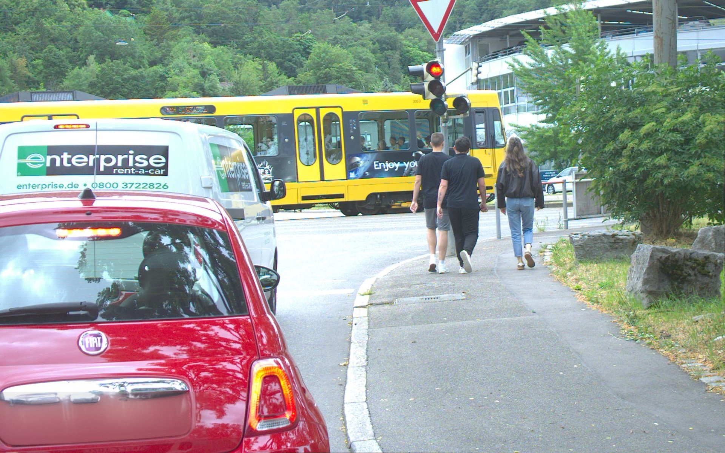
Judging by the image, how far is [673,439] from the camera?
6.90 meters

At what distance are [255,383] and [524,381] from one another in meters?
4.80

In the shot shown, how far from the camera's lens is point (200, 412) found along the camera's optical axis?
13.5 ft

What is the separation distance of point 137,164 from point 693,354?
422cm

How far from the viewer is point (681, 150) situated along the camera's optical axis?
17.7 meters

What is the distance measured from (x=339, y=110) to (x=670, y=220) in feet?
59.6

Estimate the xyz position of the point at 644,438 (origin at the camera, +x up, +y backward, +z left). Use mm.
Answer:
(-1153, -6929, -1521)

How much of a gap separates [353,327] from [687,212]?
24.7 ft

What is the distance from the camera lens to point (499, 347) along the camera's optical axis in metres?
10.3

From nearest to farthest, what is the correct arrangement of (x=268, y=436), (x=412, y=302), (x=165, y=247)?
(x=268, y=436), (x=165, y=247), (x=412, y=302)

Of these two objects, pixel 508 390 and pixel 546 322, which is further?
pixel 546 322

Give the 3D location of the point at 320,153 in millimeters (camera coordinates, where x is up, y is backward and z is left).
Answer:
(1869, -35639, 1086)

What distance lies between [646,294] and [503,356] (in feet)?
6.56

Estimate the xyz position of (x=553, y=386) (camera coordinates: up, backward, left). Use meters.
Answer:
(-1.08, -8.56, -1.28)

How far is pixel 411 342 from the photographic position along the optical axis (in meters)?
10.9

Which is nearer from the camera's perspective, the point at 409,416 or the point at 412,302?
the point at 409,416

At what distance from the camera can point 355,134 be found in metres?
36.0

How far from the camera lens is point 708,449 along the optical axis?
22.1ft

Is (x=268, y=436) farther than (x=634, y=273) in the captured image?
No

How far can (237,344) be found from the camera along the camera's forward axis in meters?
4.36

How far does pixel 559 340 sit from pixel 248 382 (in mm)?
6381

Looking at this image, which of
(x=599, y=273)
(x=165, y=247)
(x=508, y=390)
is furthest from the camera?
(x=599, y=273)

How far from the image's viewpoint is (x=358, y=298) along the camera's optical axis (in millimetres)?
15590
